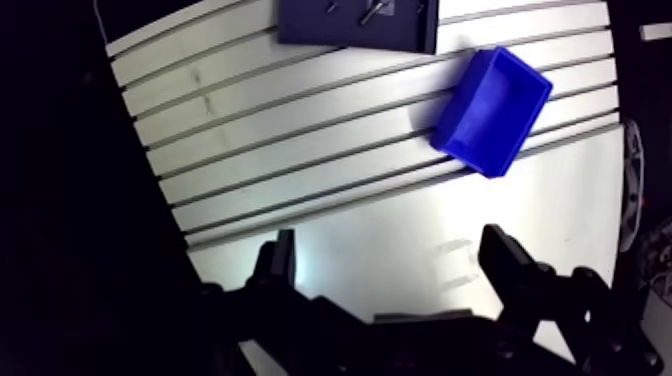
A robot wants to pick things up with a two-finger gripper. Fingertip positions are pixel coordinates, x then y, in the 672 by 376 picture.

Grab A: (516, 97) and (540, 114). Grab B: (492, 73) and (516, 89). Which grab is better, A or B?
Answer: A

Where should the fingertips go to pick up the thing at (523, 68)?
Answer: [[457, 71], [484, 96]]

